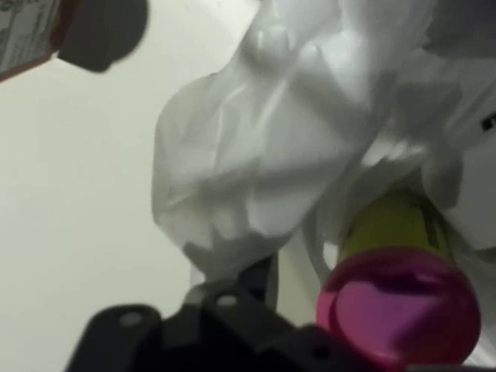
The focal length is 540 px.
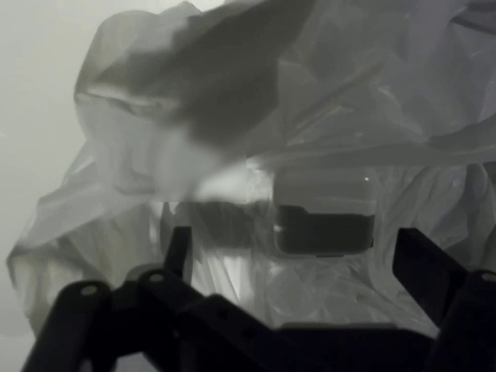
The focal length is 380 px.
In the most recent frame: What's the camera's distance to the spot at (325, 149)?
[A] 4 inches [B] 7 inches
[B]
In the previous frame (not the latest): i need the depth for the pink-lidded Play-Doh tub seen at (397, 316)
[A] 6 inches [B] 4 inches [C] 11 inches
[A]
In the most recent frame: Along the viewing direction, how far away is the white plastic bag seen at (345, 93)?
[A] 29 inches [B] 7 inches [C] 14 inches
[B]
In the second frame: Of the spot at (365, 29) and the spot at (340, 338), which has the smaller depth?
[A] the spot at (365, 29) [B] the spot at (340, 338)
[B]
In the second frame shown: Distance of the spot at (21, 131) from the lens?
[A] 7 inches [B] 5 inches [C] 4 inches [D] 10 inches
[A]
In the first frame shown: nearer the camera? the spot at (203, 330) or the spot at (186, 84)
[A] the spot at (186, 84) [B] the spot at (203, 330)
[B]
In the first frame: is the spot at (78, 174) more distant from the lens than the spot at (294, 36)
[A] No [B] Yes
[B]
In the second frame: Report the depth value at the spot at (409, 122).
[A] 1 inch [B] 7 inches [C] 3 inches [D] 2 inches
[B]
